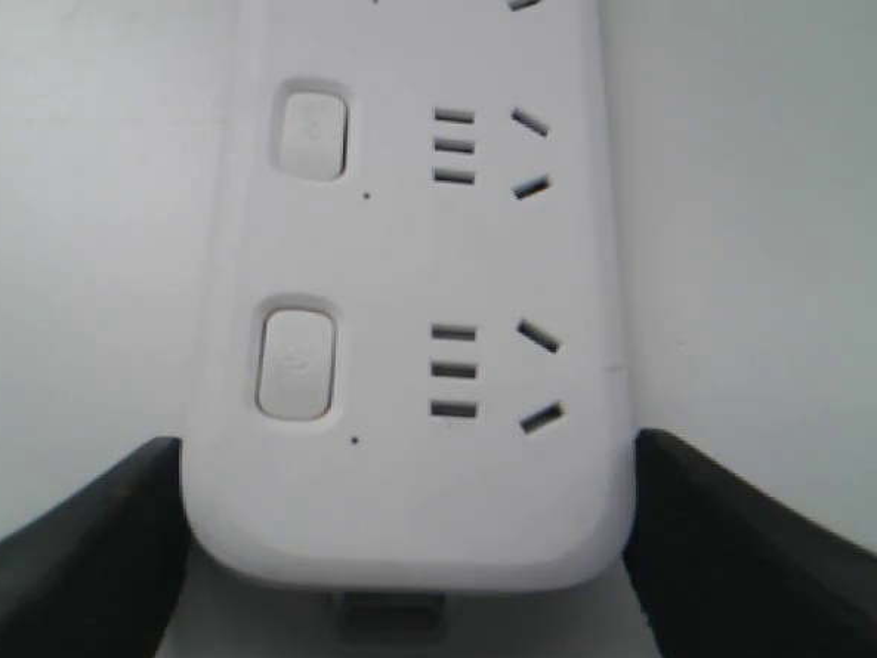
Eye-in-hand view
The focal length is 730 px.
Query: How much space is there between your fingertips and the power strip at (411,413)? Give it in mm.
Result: 19 mm
